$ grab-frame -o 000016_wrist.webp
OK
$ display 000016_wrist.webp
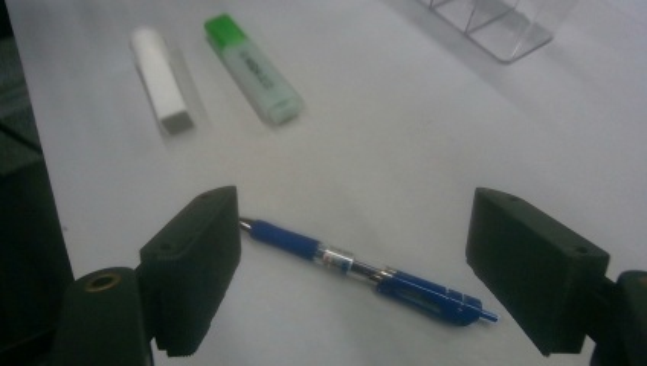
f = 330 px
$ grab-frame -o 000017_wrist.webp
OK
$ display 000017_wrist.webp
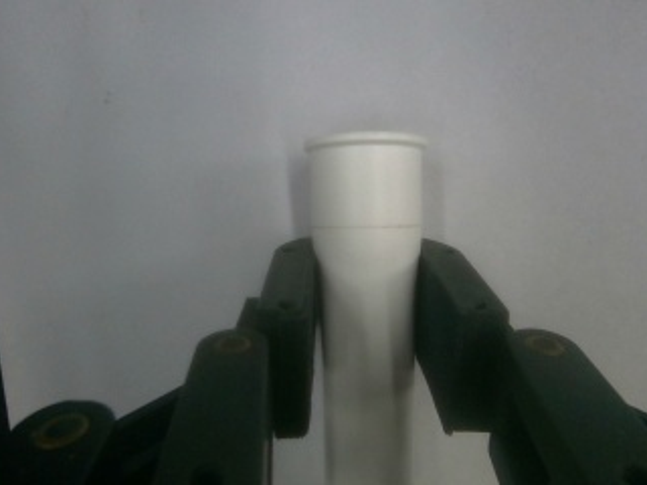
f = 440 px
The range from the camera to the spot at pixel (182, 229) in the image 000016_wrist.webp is 7.3 centimeters.
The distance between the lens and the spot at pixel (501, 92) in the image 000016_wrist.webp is 23.8 centimeters.
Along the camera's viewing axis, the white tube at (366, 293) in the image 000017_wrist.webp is 7.7 centimeters out.
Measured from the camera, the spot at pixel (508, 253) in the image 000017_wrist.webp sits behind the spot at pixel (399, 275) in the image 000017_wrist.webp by 3.6 centimeters.
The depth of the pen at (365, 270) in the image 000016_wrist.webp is 17.1 centimeters.
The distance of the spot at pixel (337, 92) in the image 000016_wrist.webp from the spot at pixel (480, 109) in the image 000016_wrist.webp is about 10.1 centimeters.
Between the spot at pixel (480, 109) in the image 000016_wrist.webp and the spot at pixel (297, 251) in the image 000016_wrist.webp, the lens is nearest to the spot at pixel (297, 251) in the image 000016_wrist.webp.
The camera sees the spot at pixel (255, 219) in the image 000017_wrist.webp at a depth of 11.3 centimeters.
